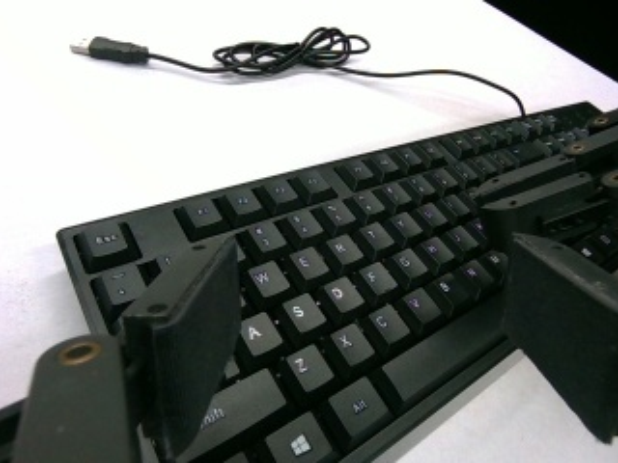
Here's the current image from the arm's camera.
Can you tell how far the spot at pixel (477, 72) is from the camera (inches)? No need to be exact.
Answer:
about 16 inches
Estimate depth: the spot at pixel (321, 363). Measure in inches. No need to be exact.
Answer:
about 6 inches
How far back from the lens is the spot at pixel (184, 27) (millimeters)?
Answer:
about 330 millimeters
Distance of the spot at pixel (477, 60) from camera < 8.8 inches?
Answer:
no
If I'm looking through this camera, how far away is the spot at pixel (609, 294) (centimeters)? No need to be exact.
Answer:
about 7 centimeters
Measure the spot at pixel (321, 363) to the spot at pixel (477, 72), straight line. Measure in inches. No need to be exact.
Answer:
about 14 inches
